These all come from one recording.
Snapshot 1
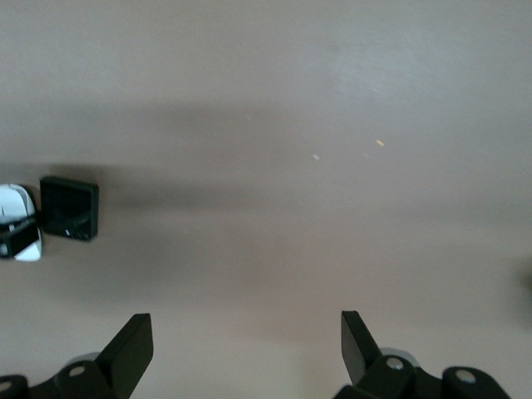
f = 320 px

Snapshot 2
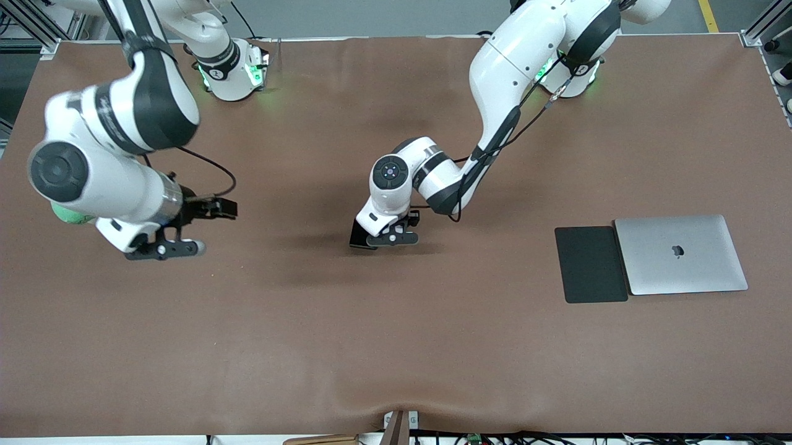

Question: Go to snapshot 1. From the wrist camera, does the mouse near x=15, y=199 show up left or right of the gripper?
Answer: Left.

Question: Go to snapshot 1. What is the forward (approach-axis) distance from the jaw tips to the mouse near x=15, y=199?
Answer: 10.7 inches.

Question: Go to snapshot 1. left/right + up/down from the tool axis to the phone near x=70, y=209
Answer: Left 10.0 inches and up 0.7 inches.

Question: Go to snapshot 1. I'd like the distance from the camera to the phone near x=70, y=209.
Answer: 17.0 inches.

